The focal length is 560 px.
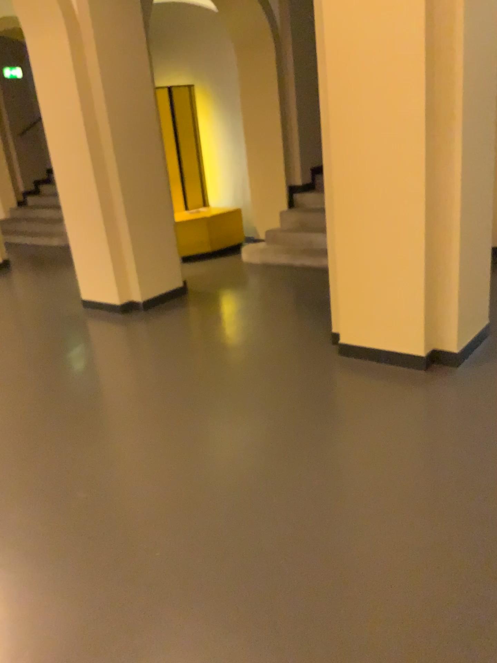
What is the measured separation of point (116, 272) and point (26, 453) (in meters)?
2.24

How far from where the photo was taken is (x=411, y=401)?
2869mm

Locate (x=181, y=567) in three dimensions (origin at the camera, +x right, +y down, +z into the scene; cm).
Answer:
(-23, 84, 193)

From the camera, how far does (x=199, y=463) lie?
254 centimetres

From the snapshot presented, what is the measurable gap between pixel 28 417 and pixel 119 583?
5.07 feet

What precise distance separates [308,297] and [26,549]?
316 cm

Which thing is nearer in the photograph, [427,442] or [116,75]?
[427,442]

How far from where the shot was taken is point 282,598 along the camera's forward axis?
1.76 meters

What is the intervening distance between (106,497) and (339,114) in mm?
2263

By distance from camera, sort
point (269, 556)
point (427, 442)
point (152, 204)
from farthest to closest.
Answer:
1. point (152, 204)
2. point (427, 442)
3. point (269, 556)

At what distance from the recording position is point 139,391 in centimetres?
332

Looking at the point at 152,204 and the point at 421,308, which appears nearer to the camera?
the point at 421,308

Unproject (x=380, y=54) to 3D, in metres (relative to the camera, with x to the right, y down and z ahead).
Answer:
(0.66, -1.35, 2.78)

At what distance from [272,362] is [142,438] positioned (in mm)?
1046

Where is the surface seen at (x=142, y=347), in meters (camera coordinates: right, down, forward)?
(-0.75, 0.16, 4.00)

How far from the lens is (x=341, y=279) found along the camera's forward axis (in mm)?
3385

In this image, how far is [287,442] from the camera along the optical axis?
2.62 m

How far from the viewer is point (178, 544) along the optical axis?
2.05 metres

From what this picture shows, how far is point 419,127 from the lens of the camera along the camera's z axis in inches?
109

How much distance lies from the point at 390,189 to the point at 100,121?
255cm

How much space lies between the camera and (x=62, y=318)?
487 centimetres

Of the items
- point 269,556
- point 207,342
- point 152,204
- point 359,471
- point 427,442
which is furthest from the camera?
point 152,204

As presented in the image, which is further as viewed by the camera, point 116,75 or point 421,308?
point 116,75
